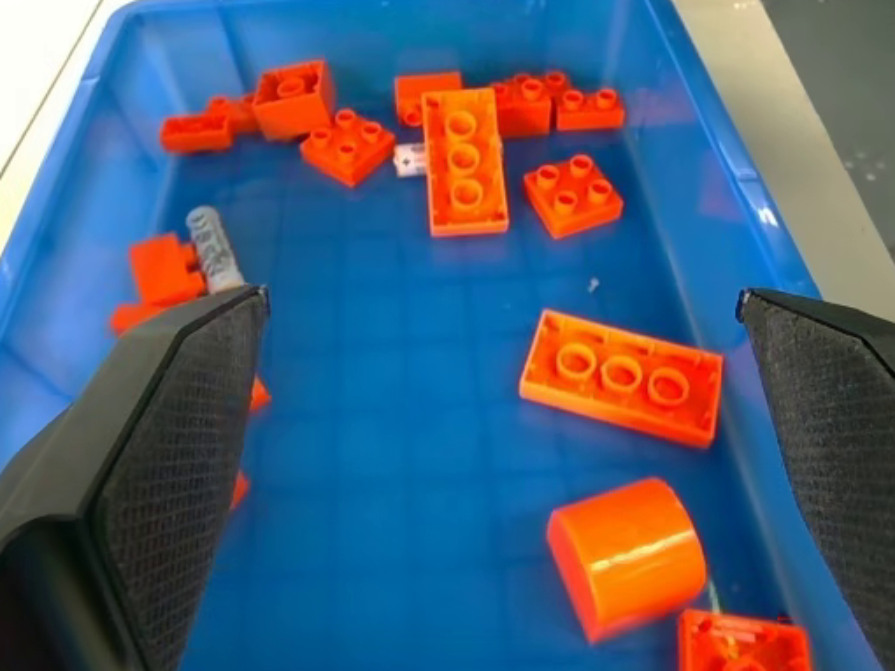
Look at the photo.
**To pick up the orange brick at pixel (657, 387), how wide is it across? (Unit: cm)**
Probably around 3.0 centimetres.

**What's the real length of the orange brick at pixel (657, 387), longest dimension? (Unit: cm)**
I'd say 5.9 centimetres.

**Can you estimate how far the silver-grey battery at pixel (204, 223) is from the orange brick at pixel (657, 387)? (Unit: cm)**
The distance is about 17.4 centimetres.

